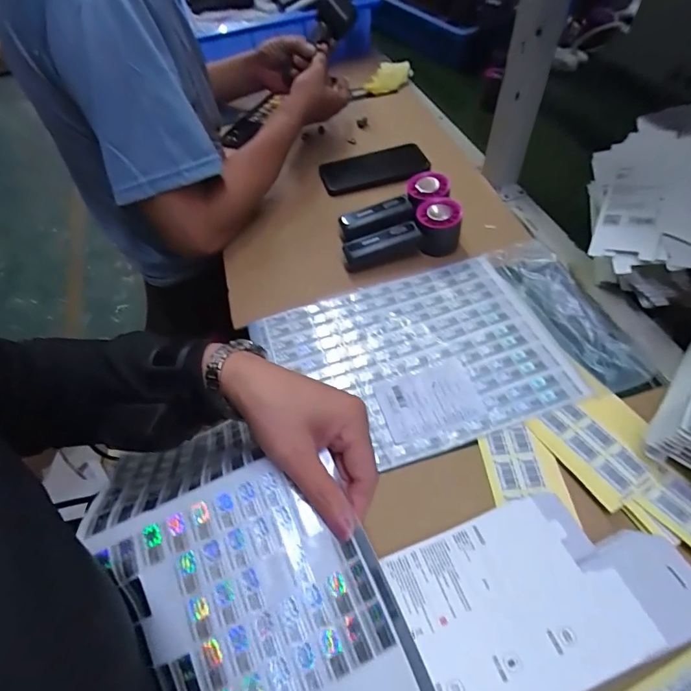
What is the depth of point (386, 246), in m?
0.538
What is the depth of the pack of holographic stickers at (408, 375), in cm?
47.7
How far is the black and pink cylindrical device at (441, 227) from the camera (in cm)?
55.2
